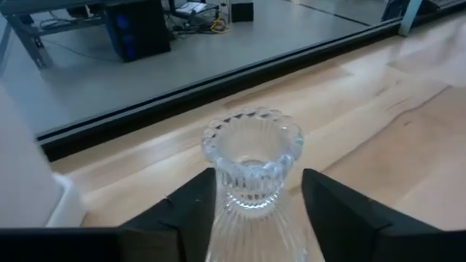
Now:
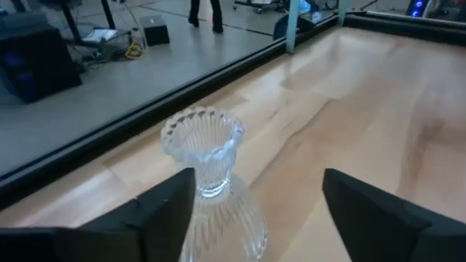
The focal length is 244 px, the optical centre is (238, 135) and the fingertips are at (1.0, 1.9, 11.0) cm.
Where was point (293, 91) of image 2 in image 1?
[404, 73]
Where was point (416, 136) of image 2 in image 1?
out of view
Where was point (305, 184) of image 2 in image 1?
[408, 163]
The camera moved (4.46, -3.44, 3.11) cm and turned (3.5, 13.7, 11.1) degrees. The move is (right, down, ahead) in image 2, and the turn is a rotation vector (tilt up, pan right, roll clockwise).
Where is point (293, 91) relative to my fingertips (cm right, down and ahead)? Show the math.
Same point in image 1: (404, 73)
Lens distortion: small
Without the rotation = (404, 73) rotated by (-3.5, -13.7, -11.1) degrees = (317, 73)
Parallax in x = 317 - 293 = 24 px
Pixels from centre = 317 - 238 = 79 px
Depth = (focal length * move right - pixels from centre * move ahead) / parallax = (244 * 4.46 - 79 * 3.11) / 24 = (1088.24 - 245.69) / 24 = 842.55 / 24 = 35.1 cm
Right of the camera ~ 8.0 cm
Down from the camera ~ -6.5 cm
From the fingertips = (right, down, depth) - fingertips = (8.0, -6.5, 35.1) - (1.0, 1.9, 11.0) = (7.0, -8.4, 24.1) cm
Would closing now pinch that exact spot? no
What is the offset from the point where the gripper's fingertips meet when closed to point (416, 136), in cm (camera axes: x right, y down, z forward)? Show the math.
Same point in image 1: out of view, so can't triangulate
Depth ~ 27.2 cm
Right of the camera ~ 20.2 cm
Down from the camera ~ 0.0 cm
From the fingertips = (right, down, depth) - fingertips = (20.2, 0.0, 27.2) - (1.0, 1.9, 11.0) = (19.2, -1.9, 16.2) cm
Would closing now pinch that exact spot? no
